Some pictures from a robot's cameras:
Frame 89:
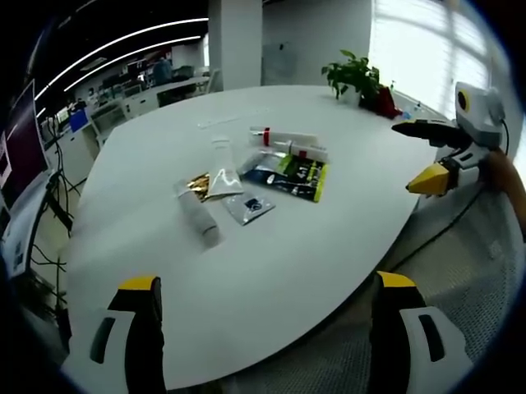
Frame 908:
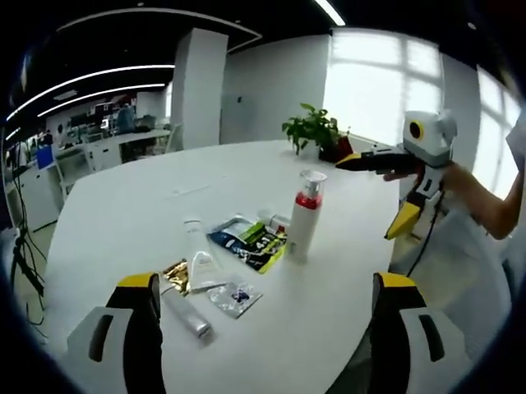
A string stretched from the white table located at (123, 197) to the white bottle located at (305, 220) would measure 0.564 meters.
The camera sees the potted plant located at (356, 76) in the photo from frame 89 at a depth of 0.693 meters.
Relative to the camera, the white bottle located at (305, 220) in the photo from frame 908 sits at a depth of 0.270 meters.
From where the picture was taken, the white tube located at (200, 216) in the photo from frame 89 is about 0.225 meters away.
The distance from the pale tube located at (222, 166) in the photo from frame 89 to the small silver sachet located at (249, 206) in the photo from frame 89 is 0.102 meters.
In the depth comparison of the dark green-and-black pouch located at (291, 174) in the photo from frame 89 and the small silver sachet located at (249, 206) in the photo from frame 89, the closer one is the small silver sachet.
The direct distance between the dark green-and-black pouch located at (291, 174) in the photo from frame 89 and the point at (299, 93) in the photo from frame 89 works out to 0.862 meters.
